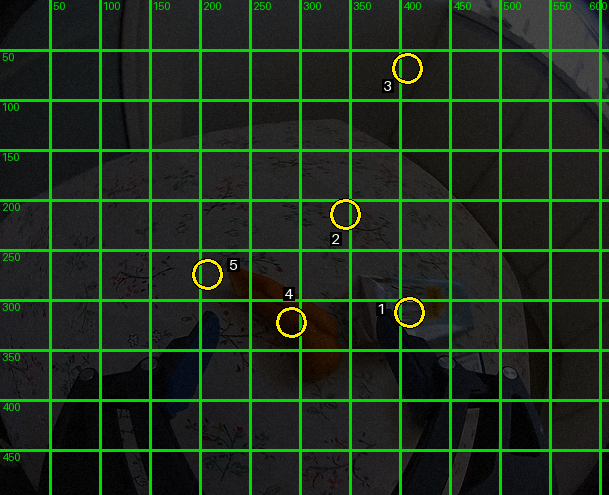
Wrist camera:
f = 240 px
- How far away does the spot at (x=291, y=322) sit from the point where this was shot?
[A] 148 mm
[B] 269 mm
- A
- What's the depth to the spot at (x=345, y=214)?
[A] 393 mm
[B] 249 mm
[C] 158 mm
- B
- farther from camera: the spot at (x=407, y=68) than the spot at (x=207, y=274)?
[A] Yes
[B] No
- A
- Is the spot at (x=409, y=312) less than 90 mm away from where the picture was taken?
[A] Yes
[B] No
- B
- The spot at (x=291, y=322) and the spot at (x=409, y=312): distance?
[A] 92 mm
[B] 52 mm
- A
